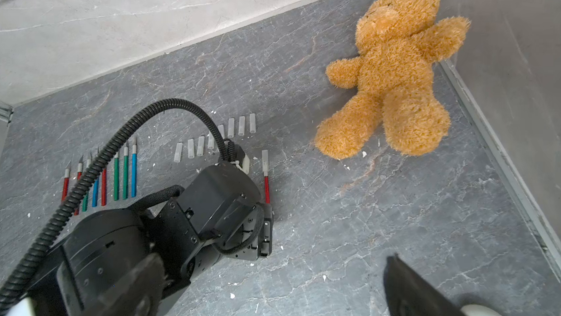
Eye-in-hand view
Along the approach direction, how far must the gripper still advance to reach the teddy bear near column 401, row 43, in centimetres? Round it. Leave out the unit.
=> 33
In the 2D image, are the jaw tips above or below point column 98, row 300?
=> above
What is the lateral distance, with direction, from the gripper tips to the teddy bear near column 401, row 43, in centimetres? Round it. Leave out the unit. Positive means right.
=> 21
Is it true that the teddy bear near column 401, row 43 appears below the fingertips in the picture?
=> no
